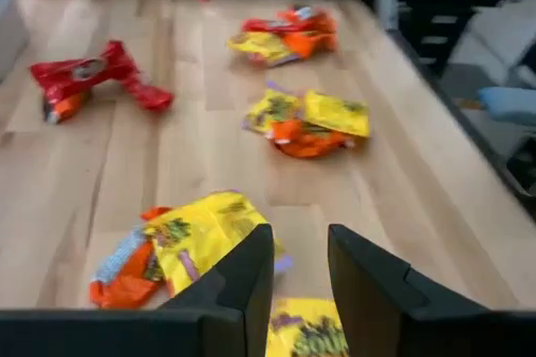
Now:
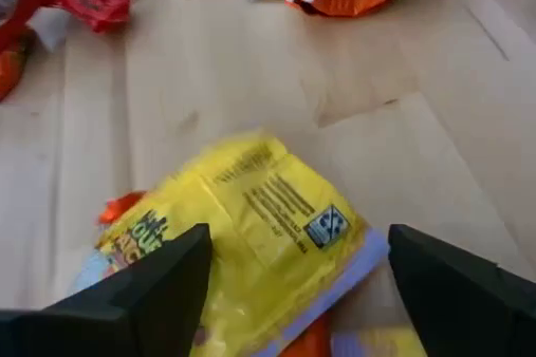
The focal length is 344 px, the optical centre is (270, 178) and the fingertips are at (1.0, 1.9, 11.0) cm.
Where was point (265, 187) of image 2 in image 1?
[242, 222]
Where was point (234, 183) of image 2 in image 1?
[226, 215]
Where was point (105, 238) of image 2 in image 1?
[148, 225]
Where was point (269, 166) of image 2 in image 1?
[244, 213]
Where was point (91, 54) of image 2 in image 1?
[135, 119]
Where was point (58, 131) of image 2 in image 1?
[104, 158]
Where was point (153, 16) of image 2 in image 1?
[183, 113]
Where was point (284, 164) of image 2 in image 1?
[252, 214]
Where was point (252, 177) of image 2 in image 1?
[235, 215]
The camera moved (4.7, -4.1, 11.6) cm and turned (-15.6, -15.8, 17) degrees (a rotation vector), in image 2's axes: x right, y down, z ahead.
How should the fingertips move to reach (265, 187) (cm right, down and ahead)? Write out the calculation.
Same point in image 1: (242, 222)
Lens distortion: small
Corrected for the turn = (242, 222) rotated by (15.6, 15.8, -17) degrees = (337, 120)
Disparity in x = 337 - 265 = 72 px
Pixels from centre = 337 - 270 = 67 px
Depth = (focal length * move right - pixels from centre * move ahead) / disparity = (344 * 4.7 - 67 * 11.6) / 72 = (1616.8 - 777.2) / 72 = 839.6 / 72 = 11.7 cm
Right of the camera = (x - centre x) * depth / focal length = (265 - 270) * 11.7 / 344 = -0.2 cm
Down from the camera = (y - centre y) * depth / focal length = (187 - 178) * 11.7 / 344 = 0.3 cm
From the fingertips = (right, down, depth) - fingertips = (-0.2, 0.3, 11.7) - (1.0, 1.9, 11.0) = (-1.2, -1.6, 0.7) cm
If I closed now, would that point be between the fingertips? maybe
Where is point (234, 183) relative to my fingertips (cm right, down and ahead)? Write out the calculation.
Same point in image 1: (226, 215)
Lens distortion: small
Corrected for the turn = (226, 215) rotated by (15.6, 15.8, -17) degrees = (320, 119)
Disparity in x = 320 - 234 = 86 px
Pixels from centre = 320 - 270 = 50 px
Depth = (focal length * move right - pixels from centre * move ahead) / disparity = (344 * 4.7 - 50 * 11.6) / 86 = (1616.8 - 580) / 86 = 1036.8 / 86 = 12.1 cm
Right of the camera = (x - centre x) * depth / focal length = (234 - 270) * 12.1 / 344 = -1.3 cm
Down from the camera = (y - centre y) * depth / focal length = (183 - 178) * 12.1 / 344 = 0.2 cm
From the fingertips = (right, down, depth) - fingertips = (-1.3, 0.2, 12.1) - (1.0, 1.9, 11.0) = (-2.3, -1.7, 1.1) cm
If I closed now, would that point be between the fingertips? no
